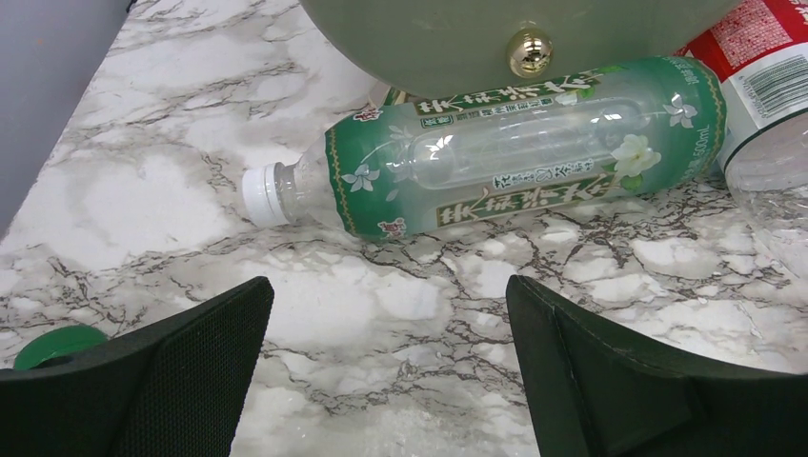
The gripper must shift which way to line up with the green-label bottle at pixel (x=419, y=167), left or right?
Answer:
right
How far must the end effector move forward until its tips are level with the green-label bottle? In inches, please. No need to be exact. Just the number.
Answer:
2
